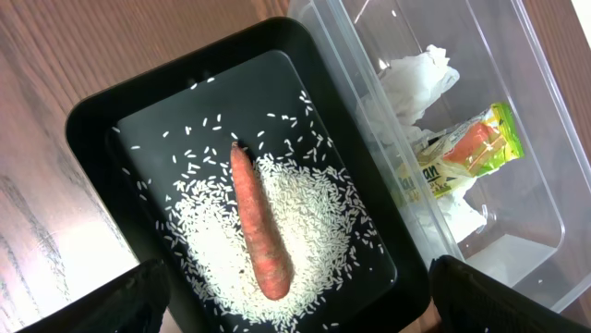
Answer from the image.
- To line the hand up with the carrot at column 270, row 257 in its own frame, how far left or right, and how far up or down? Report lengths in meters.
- The gripper should go 0.021 m left and 0.098 m down.
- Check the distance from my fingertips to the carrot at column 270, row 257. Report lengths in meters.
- My estimate: 0.151 m.
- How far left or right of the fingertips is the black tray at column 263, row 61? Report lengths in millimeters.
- About 30 mm left.
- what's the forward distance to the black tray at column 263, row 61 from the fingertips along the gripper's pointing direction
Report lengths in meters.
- About 0.208 m.
